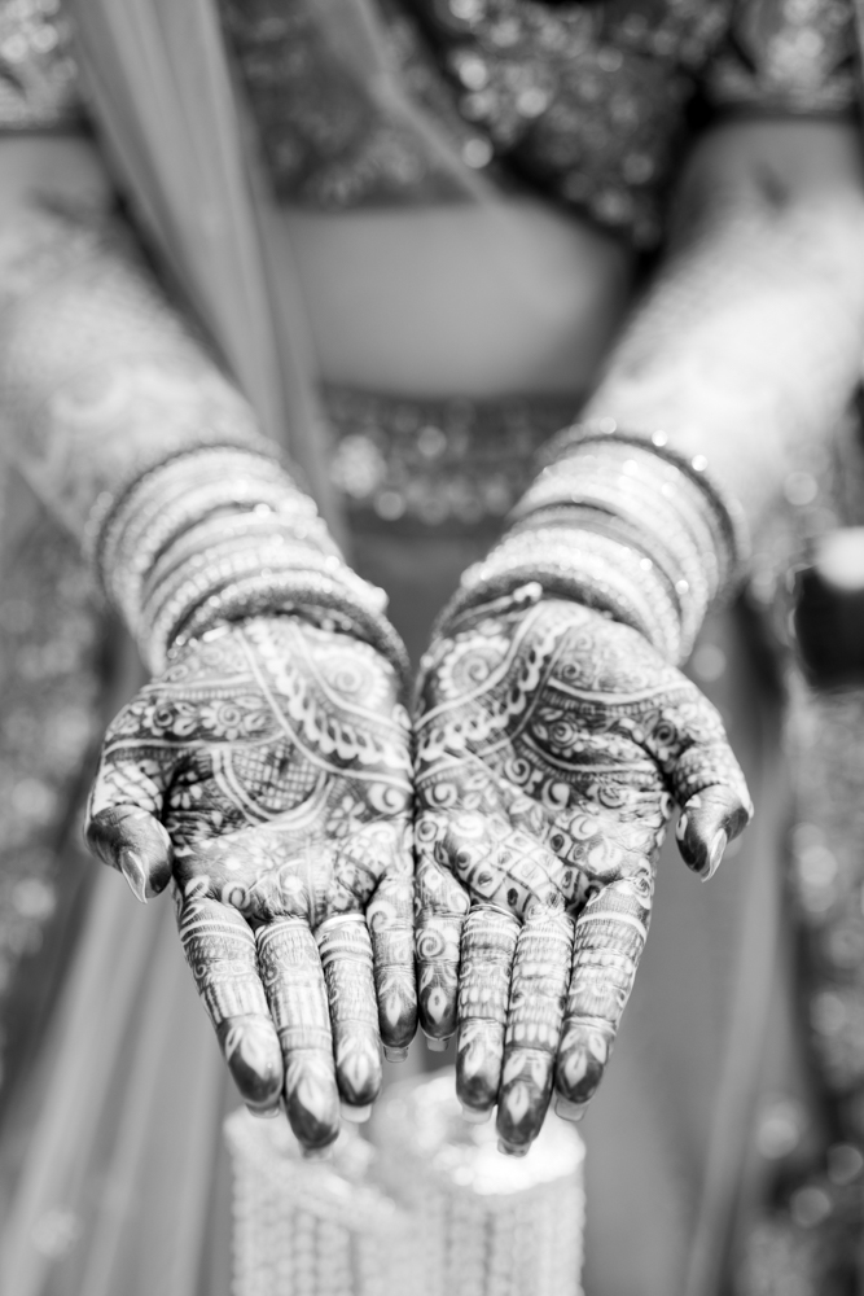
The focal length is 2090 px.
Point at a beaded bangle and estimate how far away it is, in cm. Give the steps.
Position in the image: (618, 537)
Endpoints: (465, 573), (742, 534)
Size in pixels = sqrt((742 - 465)^2 + (573 - 534)^2) = 280 px
Real size: about 7.0 cm
Distance from the camera = focal length * real size / size in pixels = 2090 * 7.0 / 280 = 52.2 cm
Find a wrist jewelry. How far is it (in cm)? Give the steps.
Position in the image: (227, 554)
Endpoints: (92, 520), (385, 598)
Size in pixels = sqrt((385 - 92)^2 + (598 - 520)^2) = 303 px
Real size: about 7.5 cm
Distance from the camera = focal length * real size / size in pixels = 2090 * 7.5 / 303 = 51.7 cm
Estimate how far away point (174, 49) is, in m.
0.573
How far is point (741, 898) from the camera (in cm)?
63.7
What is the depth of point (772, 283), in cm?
59.8
